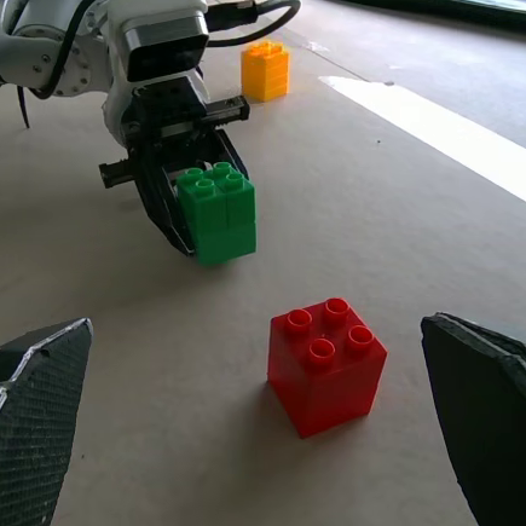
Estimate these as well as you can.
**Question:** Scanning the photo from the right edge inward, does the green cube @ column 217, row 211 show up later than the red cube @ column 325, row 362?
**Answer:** yes

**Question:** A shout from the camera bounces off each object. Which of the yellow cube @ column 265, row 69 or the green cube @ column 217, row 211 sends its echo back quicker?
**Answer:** the green cube

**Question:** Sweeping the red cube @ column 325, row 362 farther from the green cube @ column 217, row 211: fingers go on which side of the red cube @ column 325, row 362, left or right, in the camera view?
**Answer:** left

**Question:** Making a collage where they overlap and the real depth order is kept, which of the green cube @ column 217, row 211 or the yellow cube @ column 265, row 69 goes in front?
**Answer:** the green cube

